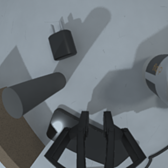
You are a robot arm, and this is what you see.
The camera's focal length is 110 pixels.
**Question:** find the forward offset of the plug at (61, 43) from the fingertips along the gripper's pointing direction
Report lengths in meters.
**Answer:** 0.017 m.

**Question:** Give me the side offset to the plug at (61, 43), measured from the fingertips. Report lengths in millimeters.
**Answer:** 39 mm to the left.

